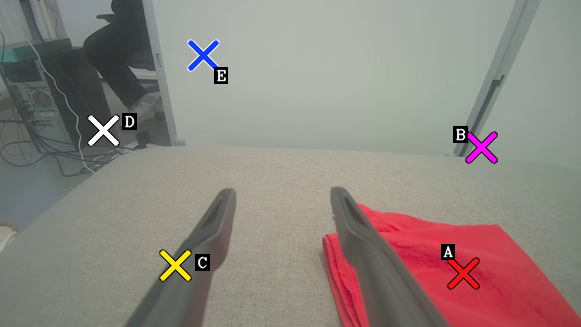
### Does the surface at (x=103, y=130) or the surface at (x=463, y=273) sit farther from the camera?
It's the surface at (x=103, y=130).

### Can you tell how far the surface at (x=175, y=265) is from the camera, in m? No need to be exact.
About 0.06 m.

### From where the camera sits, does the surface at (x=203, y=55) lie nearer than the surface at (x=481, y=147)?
yes

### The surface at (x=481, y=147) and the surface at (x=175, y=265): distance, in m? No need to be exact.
Roughly 1.07 m.

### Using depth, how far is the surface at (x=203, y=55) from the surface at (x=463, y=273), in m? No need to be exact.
Roughly 0.78 m.

